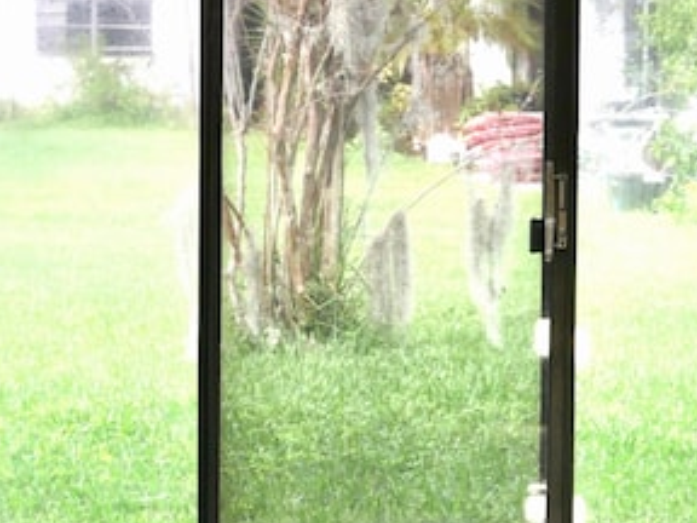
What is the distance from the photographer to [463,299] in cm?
563

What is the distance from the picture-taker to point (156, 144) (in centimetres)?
550

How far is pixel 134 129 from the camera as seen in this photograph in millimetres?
5483

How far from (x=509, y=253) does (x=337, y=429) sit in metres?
0.64

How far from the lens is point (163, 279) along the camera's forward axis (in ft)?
18.1

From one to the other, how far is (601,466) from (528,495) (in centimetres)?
21

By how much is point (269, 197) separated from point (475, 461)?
2.85ft

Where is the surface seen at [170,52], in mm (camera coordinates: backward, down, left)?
(-5488, -527, 448)

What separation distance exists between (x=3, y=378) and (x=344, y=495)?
0.92 meters

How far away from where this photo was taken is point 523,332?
5.65 meters

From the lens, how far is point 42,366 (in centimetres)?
548

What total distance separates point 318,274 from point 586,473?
0.88 metres

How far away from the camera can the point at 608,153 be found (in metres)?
5.66

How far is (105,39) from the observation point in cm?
547

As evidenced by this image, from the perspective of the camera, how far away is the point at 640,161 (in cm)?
567

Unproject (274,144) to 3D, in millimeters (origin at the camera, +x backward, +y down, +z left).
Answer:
(-5527, -297, 187)

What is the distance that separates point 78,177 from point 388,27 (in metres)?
0.88

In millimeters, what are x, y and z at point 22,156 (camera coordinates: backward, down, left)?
(-5452, -263, 814)
